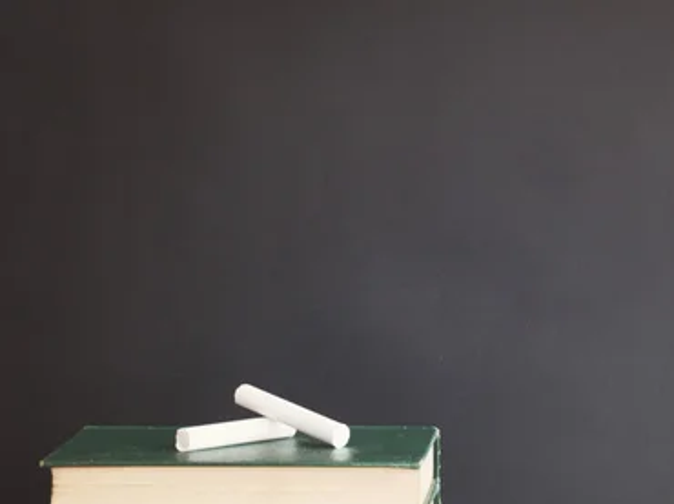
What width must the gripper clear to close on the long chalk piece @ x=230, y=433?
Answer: Somewhere near 1.2 cm.
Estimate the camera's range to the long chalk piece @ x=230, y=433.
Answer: Its depth is about 121.4 cm.
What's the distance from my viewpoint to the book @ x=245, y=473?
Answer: The book @ x=245, y=473 sits about 117.2 cm away.
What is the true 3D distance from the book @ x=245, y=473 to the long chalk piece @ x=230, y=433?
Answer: 4.8 cm or so.
